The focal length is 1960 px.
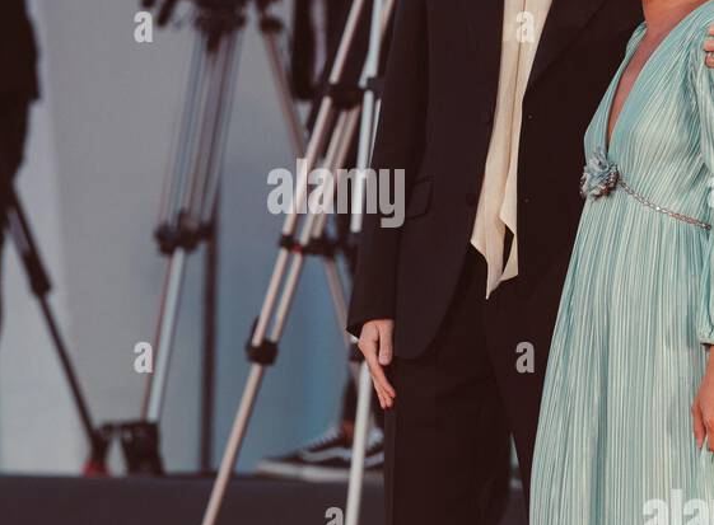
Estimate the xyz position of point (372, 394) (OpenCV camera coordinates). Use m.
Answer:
(0.03, 0.24, 3.59)

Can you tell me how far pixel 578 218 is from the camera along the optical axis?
8.02ft

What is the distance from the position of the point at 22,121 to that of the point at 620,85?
2.60m

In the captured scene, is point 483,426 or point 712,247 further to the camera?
point 483,426

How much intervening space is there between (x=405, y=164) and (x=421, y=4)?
8.5 inches

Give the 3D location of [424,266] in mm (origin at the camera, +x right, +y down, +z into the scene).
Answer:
(85, 5, 2470)

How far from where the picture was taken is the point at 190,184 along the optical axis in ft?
14.3

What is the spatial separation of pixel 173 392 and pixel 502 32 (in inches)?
137

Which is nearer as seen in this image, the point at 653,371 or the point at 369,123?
the point at 653,371

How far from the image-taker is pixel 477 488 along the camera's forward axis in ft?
8.29

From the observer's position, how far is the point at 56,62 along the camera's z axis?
5.86 meters

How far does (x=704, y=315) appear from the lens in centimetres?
209

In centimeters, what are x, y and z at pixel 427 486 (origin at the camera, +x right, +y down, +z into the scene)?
(9, 29, 250)

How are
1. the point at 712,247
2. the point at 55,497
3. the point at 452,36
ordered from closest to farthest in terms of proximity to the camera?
the point at 712,247 → the point at 452,36 → the point at 55,497

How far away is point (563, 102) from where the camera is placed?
2.44 m

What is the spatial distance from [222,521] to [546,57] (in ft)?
5.51

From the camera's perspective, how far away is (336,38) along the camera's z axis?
3.98m

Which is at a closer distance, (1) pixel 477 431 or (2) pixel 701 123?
(2) pixel 701 123

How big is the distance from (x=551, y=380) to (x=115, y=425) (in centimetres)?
221

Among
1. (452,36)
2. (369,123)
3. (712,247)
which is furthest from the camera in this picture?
(369,123)

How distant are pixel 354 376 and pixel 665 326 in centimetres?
178

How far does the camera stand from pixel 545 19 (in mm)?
2450

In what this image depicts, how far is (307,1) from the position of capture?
4.45 metres
